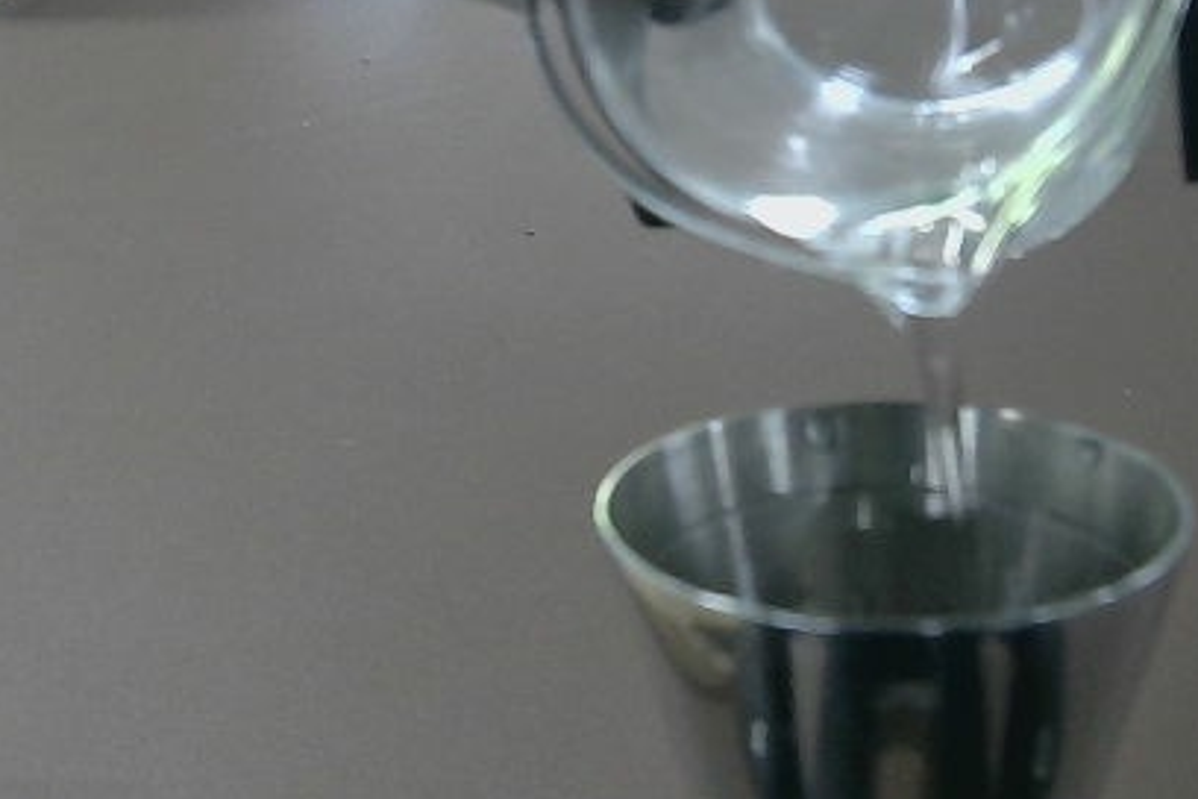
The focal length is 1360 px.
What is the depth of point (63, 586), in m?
0.340
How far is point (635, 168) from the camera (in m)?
0.114
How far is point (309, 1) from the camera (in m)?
0.639
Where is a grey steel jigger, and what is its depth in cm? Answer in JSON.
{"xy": [908, 668], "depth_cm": 9.5}
